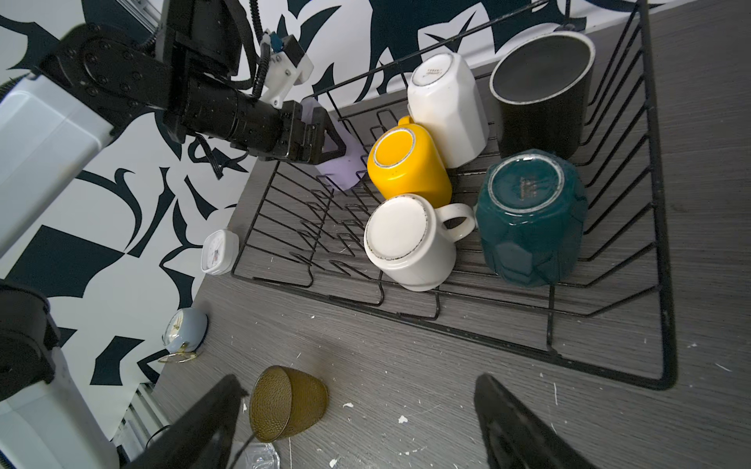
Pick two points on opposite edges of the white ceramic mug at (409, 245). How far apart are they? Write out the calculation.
Physical span ~ 8.0 cm
Edges: (392, 278), (431, 205)
Apparent span = sqrt((431 - 392)**2 + (278 - 205)**2) = 83 px
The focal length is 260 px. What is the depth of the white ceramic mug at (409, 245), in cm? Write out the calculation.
Depth = focal length * physical span / apparent span = 260 * 8.0 / 83 = 25.1 cm
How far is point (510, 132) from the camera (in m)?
0.268
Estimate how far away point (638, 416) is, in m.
0.208
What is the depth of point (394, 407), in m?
0.307
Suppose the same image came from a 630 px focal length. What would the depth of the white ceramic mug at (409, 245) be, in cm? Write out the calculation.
Depth = focal length * physical span / apparent span = 630 * 8.0 / 83 = 60.7 cm
